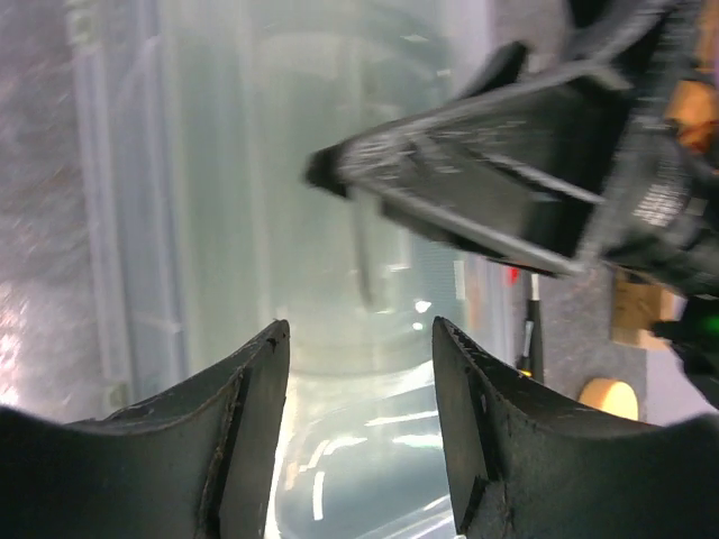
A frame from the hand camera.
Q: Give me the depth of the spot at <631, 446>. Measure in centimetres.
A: Close to 4cm.
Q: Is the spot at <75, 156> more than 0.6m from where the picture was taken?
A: nope
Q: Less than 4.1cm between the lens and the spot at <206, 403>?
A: nope
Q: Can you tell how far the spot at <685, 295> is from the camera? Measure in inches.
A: Around 9in.
